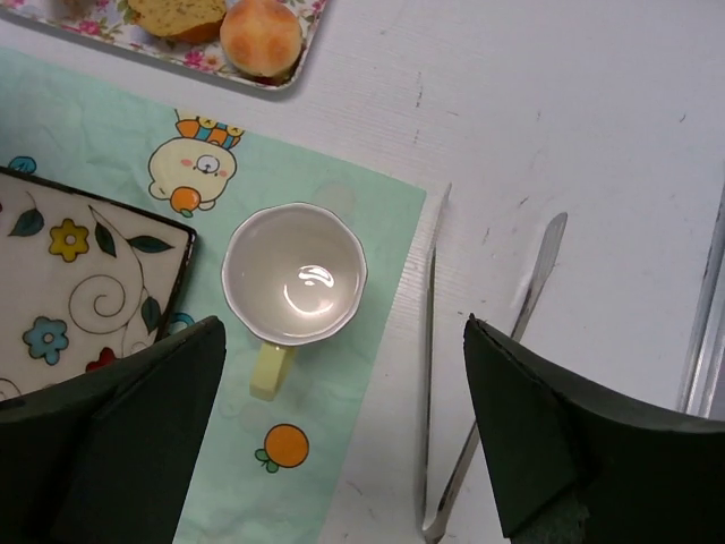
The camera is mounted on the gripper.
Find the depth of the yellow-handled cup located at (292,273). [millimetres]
259 millimetres
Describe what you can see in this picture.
A white cup sits on a pale green mat with cartoon prints, on a white tabletop, with two slim metal utensils lying to its right. A square dish decorated with flowers and vines is on the left, and a floral tray holding bread-like items is at the top. The dark fingers of a gripper reach in from the bottom corners.
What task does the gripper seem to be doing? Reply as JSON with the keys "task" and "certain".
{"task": "possibly reaching for something on the table, such as the cup or a utensil", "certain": false}
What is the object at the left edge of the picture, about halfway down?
A square dish with a floral design
